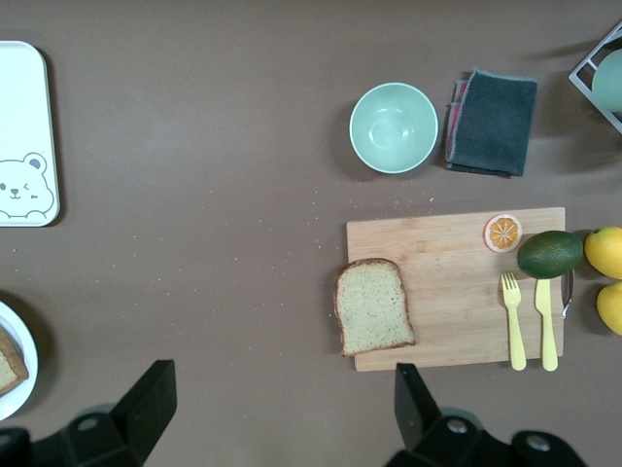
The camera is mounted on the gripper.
the camera and point (191, 447) more than 150 centimetres apart? (Y/N)

N

the camera and point (20, 320) more than 30 centimetres apart? (Y/N)

Y

the camera and point (72, 134) more than 130 centimetres apart? (Y/N)

N

the camera and point (37, 69) more than 30 centimetres apart? (Y/N)

Y

the camera and point (302, 122) more than 90 centimetres apart? (Y/N)

N

the camera and point (568, 206) more than 40 centimetres apart? (Y/N)

Y

How far away from the viewer does point (573, 415) sit? Use centimetres.

61.7 centimetres

